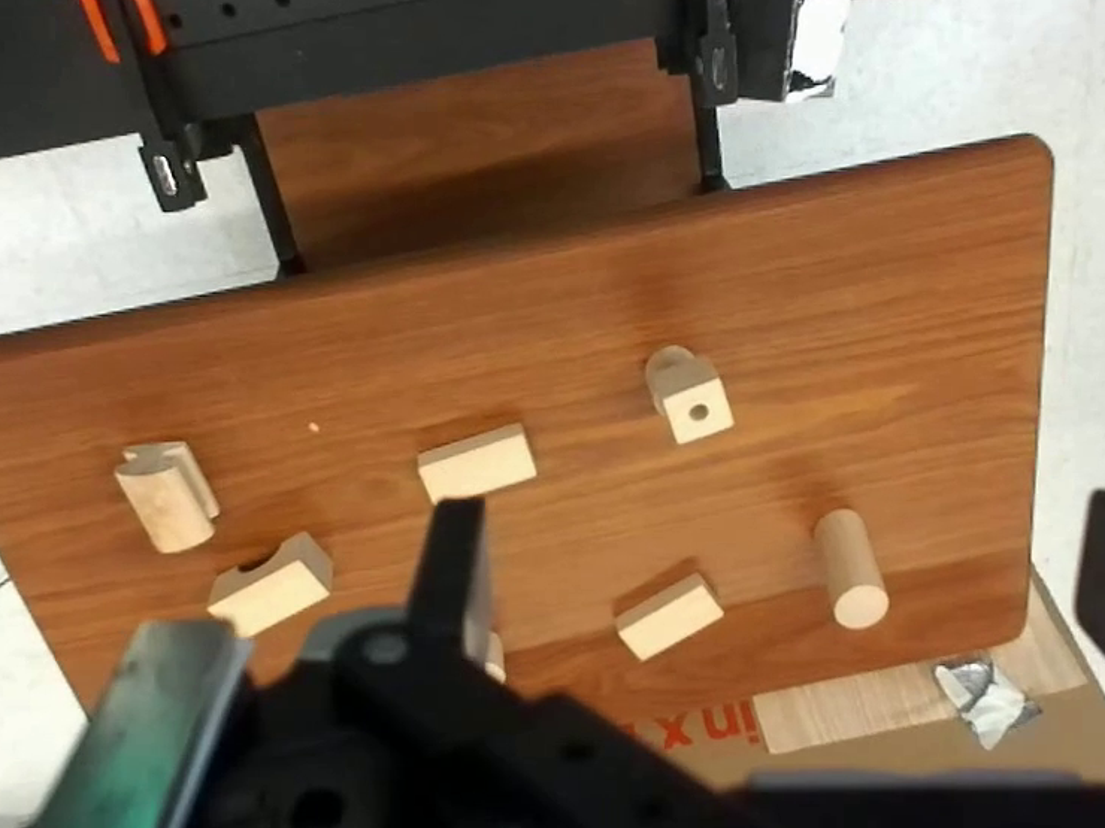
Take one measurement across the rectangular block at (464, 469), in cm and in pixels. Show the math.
True span ≈ 6.2 cm
Edges: (423, 483), (529, 449)
Span in pixels = √((529 − 423)² + (483 − 449)²) = 111 px
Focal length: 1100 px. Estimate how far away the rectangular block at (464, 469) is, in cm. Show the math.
Distance from the camera = focal length × true span / span in pixels = 1100 × 6.2 / 111 = 61.4 cm
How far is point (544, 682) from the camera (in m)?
0.701
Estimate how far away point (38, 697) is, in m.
1.653
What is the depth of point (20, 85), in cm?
52.2
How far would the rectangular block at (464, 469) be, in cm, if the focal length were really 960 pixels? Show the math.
Distance from the camera = focal length × true span / span in pixels = 960 × 6.2 / 111 = 53.6 cm
